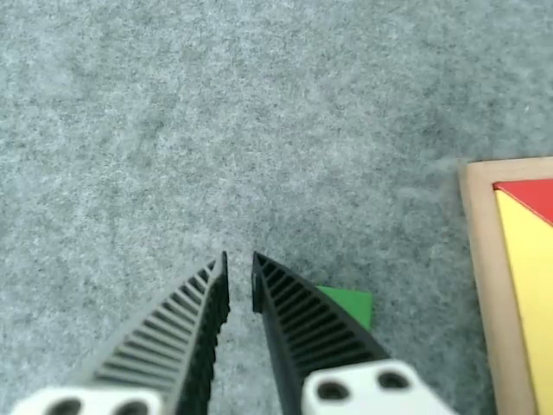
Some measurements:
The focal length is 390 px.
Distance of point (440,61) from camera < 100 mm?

no

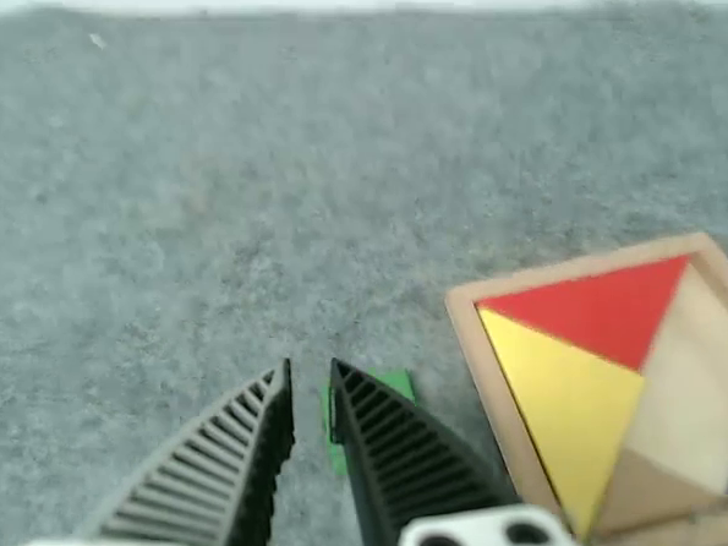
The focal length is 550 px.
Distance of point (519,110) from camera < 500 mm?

yes

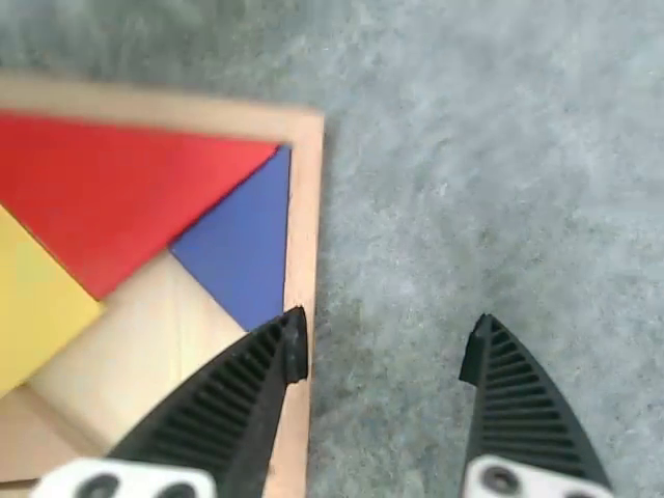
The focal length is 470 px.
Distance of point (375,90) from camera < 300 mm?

yes

